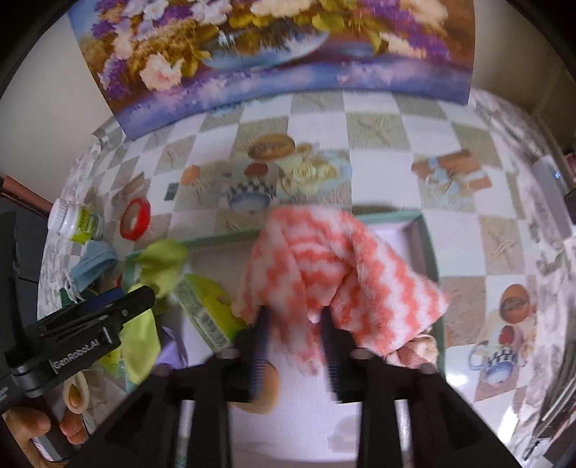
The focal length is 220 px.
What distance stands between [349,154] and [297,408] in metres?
0.24

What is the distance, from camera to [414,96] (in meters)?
0.20

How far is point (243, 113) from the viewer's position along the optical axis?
24.7cm

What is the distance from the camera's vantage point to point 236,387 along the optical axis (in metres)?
0.07

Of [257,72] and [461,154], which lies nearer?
[461,154]

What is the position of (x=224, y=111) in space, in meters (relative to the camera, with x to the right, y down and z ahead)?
(-0.097, -0.203, 0.259)

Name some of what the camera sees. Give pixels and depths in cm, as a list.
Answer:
- box [428, 252]: 13.9 cm

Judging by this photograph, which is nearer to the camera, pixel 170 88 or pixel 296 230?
pixel 296 230

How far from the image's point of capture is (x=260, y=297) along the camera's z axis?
129 millimetres

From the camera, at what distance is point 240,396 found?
66 millimetres

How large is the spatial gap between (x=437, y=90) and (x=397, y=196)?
191 mm

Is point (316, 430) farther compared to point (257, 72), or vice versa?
point (257, 72)

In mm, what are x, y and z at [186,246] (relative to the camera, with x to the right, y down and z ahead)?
(-95, -6, 183)

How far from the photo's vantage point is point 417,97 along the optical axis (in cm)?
20.0

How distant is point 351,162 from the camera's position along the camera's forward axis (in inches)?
7.68

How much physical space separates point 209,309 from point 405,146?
0.760 ft

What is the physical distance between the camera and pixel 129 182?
0.28 m

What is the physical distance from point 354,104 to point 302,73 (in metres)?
0.08
